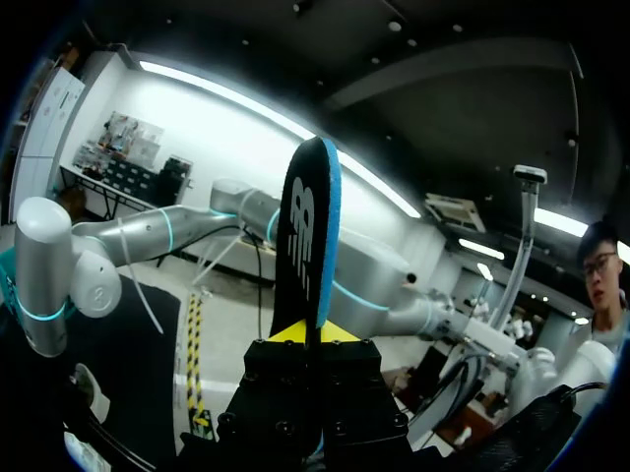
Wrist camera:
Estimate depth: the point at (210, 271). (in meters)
2.839 meters

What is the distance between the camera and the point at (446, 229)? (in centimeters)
408.4 centimeters

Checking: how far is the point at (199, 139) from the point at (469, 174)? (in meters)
4.250 meters

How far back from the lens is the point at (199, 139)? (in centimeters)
232.0 centimeters

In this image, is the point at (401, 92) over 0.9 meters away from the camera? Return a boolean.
true

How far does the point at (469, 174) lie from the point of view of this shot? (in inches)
105.7 inches

